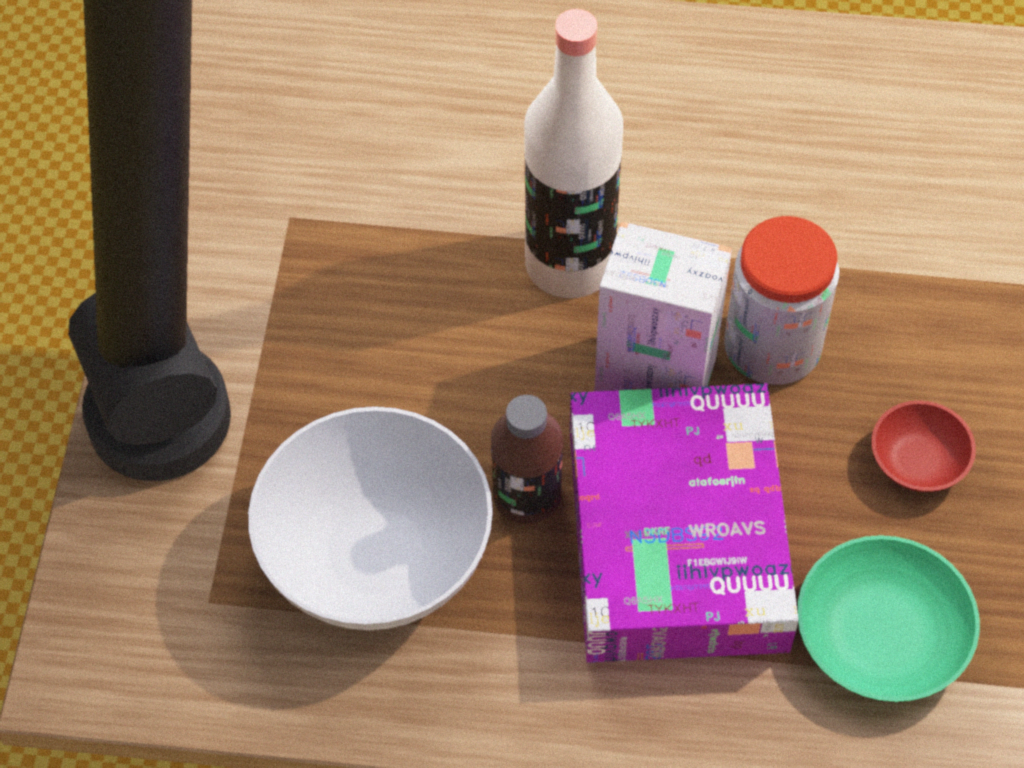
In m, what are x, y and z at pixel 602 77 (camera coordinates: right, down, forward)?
(0.081, -0.274, 1.868)

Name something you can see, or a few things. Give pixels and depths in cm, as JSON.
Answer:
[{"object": "bottle", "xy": [572, 168], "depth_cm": 159.2}, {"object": "bowl", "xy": [923, 446], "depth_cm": 166.6}]

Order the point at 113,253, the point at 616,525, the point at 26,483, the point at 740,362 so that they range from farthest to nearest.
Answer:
the point at 26,483
the point at 740,362
the point at 616,525
the point at 113,253

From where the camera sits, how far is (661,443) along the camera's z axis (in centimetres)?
160.7

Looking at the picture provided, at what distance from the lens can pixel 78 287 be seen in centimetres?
260.0

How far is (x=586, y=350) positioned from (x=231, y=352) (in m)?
0.293

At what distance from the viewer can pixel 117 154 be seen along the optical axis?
1364mm

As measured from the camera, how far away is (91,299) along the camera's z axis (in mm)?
1594

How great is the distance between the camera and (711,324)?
1.571 m

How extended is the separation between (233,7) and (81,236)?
797 mm

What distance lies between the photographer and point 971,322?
5.678ft

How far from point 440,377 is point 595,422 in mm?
157

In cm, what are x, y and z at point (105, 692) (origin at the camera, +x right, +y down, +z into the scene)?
(-30.5, 23.2, 156.8)

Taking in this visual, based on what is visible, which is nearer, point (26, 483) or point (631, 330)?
point (631, 330)

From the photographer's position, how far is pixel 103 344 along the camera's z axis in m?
1.558

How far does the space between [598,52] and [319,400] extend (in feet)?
1.418

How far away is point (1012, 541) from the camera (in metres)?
1.626
